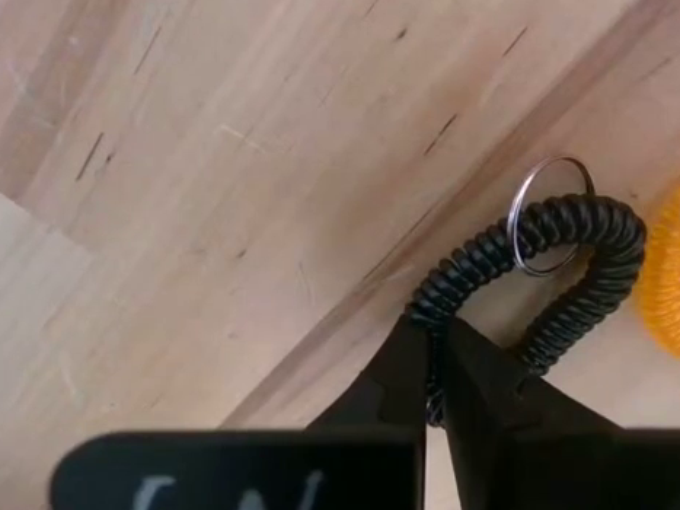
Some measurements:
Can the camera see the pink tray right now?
no
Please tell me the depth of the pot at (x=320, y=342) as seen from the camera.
can't see any pot
Locate a black spring keychain and estimate the distance from the camera (cm).
(x=561, y=246), 10cm
